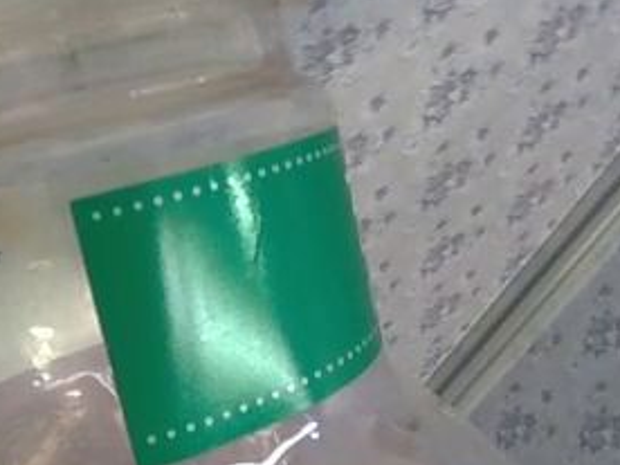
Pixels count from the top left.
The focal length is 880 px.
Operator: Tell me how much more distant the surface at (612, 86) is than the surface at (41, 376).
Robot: 618 mm.
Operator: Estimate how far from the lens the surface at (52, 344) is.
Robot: 82 mm.
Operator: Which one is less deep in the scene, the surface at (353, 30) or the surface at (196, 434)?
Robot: The surface at (196, 434).
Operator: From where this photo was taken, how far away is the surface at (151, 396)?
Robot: 81 mm.
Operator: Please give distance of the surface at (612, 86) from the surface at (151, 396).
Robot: 678 mm.
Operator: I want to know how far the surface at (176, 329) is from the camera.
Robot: 81 mm.
